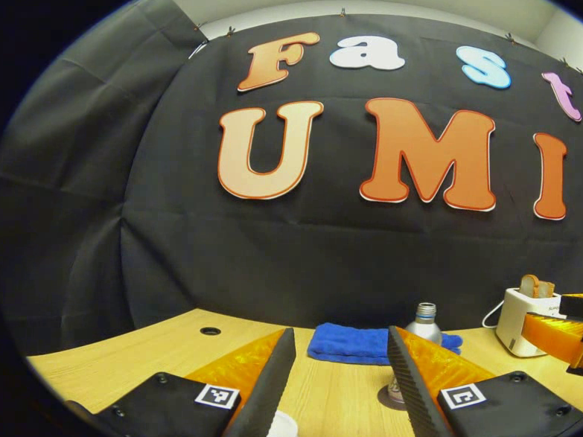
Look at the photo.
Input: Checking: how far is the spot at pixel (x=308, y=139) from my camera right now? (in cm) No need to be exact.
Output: 61
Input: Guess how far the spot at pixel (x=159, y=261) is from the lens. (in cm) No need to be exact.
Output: 69
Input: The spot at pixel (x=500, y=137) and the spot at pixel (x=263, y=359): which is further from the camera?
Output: spot at pixel (x=500, y=137)
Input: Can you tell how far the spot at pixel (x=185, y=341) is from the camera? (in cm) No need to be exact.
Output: 47
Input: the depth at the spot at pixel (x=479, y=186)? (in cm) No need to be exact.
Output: 46
